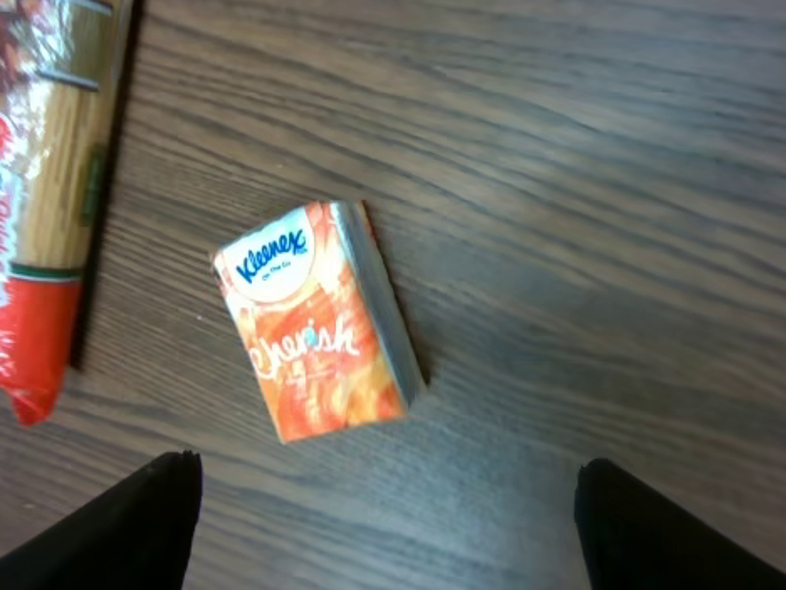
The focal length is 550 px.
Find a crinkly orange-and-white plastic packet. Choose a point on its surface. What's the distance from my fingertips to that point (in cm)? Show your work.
Where the fingertips would meet: pixel (387, 485), depth ≈ 9.5 cm
Crinkly orange-and-white plastic packet: pixel (301, 271), depth ≈ 17.4 cm
Forward = object depth - fingertip depth = 17.4 - 9.5 = 7.9 cm
Right of the fingertips ≈ -2.7 cm
Down from the fingertips ≈ -3.9 cm
Straight-line distance = √(forward² + right² + down²) = √(7.9² + (-2.7)² + (-3.9)²) = 9.2 cm
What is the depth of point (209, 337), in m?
0.23
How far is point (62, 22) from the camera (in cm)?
19.0
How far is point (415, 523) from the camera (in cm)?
20.8
